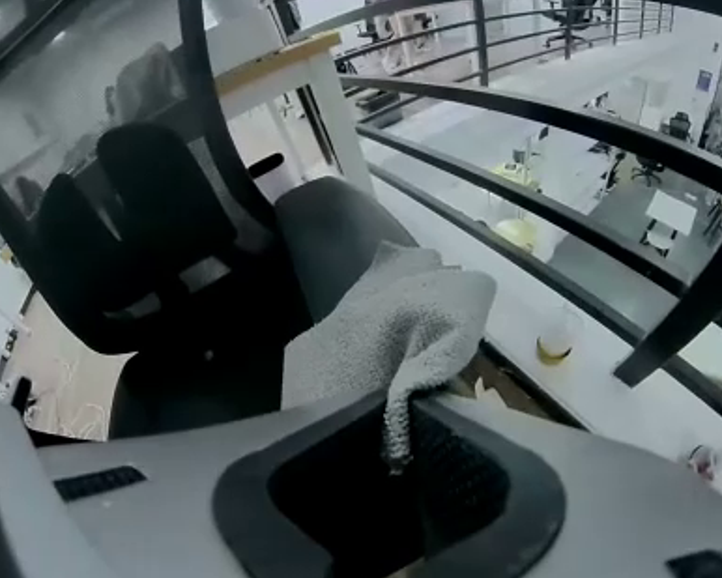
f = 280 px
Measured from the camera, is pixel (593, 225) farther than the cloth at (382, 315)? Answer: Yep.
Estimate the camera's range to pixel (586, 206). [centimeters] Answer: Depth: 324.9 centimeters.
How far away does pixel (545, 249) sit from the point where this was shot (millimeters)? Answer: About 3107 millimeters from the camera.
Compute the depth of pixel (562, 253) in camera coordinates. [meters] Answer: Approximately 2.936 meters.
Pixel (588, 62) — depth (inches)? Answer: 65.3 inches or so.
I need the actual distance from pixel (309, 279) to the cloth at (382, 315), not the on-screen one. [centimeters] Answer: Somewhere around 8.4 centimeters.
